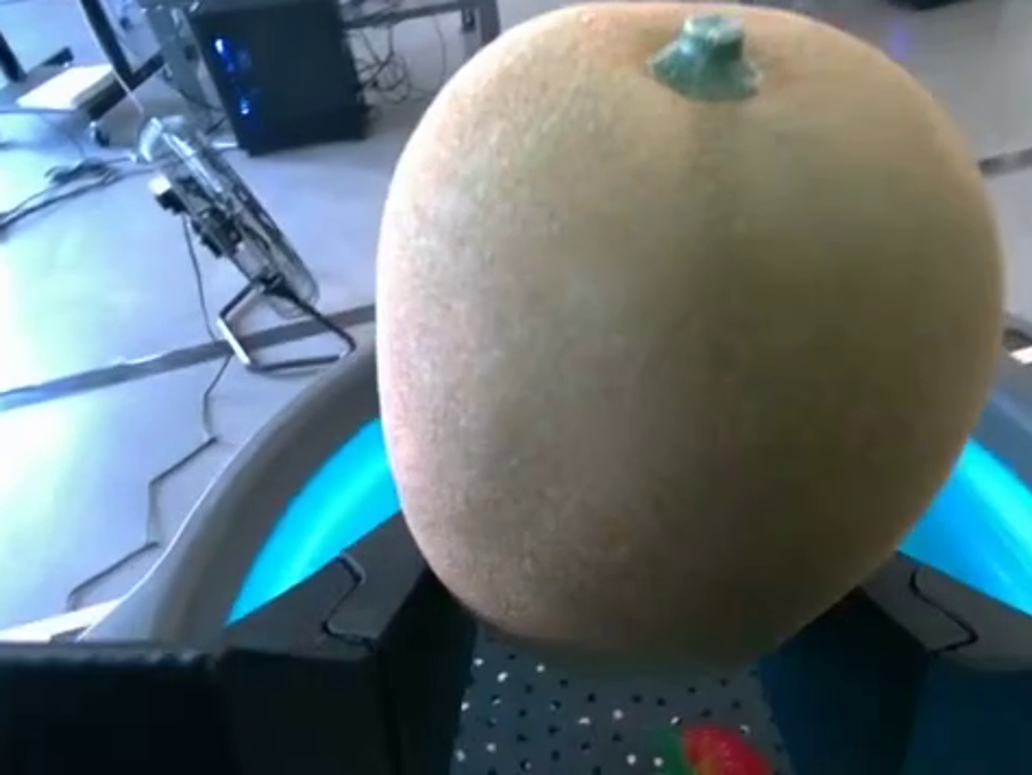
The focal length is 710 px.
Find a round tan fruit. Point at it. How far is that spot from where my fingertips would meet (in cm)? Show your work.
Where the fingertips would meet: at (601, 511), depth ≈ 11.0 cm
Round tan fruit: at (684, 318), depth ≈ 5.7 cm
Ahead = object depth - fingertip depth = 5.7 - 11.0 = -5.3 cm
Right of the fingertips ≈ 0.2 cm
Down from the fingertips ≈ -2.5 cm
Straight-line distance = sqrt(ahead^2 + right^2 + down^2) = sqrt((-5.3)^2 + 0.2^2 + (-2.5)^2) = 5.9 cm
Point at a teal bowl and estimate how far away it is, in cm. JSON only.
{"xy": [303, 545], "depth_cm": 17.1}
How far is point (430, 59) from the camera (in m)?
2.90
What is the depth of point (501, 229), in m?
0.06
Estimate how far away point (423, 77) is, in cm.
280.6
